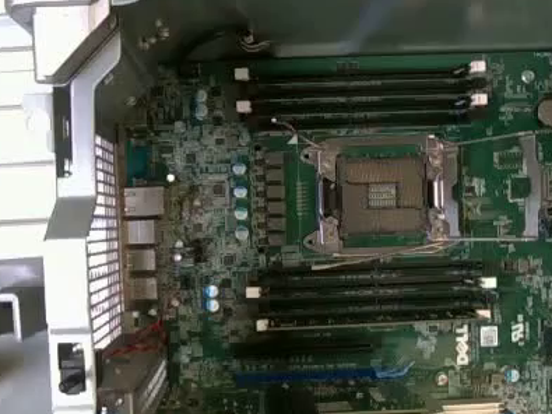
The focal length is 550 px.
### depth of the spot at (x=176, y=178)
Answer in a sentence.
The depth is 358mm.

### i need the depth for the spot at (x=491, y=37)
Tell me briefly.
About 348mm from the camera.

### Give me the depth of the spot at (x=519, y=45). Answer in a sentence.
The camera is 365mm from the spot at (x=519, y=45).

